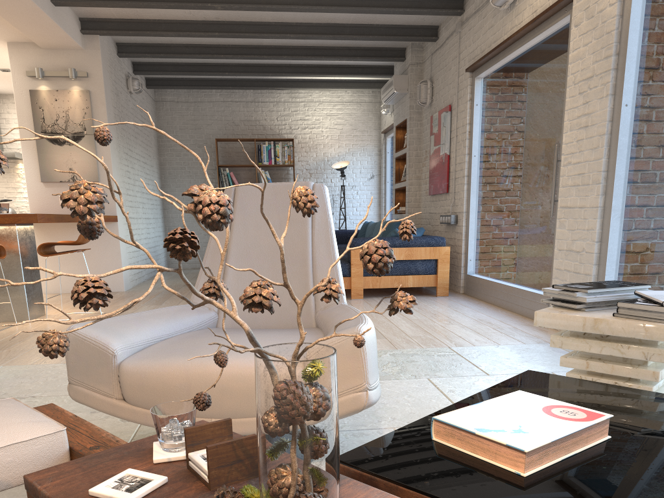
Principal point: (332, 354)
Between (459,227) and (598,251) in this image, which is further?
(459,227)

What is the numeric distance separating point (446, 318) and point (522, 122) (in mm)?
1812

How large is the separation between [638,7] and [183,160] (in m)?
8.02

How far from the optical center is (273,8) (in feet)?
18.5

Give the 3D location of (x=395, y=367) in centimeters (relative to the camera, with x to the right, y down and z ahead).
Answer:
(37, 8, 328)

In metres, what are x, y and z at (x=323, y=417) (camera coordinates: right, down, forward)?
(-0.01, 0.09, 0.77)

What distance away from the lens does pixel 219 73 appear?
26.7ft

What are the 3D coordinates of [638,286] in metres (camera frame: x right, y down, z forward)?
(1.16, -0.26, 2.14)

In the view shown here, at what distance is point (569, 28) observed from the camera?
4.09 m

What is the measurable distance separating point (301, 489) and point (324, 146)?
33.1 feet

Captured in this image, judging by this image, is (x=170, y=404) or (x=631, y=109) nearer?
(x=170, y=404)

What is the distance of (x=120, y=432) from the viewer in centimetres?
233

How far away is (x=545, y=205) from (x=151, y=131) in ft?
23.0

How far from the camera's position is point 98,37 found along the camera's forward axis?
20.9 feet

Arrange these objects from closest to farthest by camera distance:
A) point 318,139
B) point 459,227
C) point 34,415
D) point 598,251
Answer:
point 34,415 < point 598,251 < point 459,227 < point 318,139

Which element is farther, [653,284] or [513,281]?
[513,281]

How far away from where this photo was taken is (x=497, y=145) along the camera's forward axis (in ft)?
17.7

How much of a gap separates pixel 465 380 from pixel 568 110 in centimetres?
230

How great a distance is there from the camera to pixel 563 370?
3.15 m

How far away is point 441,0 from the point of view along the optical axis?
583 cm

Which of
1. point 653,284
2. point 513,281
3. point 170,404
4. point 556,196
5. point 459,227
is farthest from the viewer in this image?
point 459,227

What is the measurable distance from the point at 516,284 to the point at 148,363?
4089 millimetres

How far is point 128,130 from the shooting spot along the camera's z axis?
7580 millimetres
